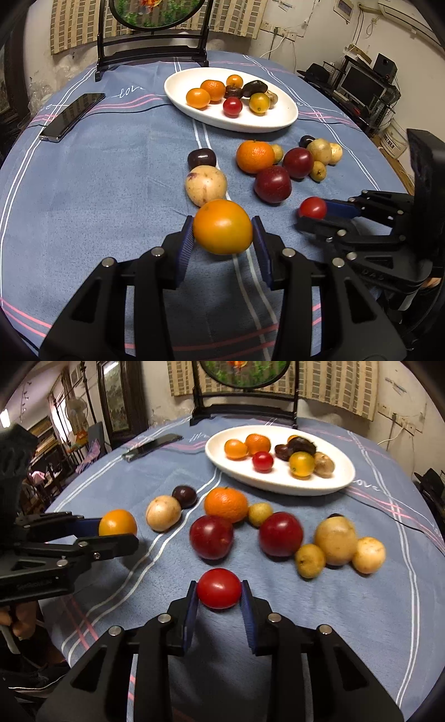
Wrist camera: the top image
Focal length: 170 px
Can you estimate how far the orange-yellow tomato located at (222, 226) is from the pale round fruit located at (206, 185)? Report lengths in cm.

5.7 cm

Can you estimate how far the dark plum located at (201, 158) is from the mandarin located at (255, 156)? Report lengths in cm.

5.7 cm

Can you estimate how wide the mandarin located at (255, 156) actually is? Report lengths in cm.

4.4 cm

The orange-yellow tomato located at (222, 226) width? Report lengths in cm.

3.8 cm

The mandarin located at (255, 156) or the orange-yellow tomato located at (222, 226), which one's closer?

the orange-yellow tomato

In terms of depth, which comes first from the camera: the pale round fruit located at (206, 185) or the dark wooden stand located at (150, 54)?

the pale round fruit

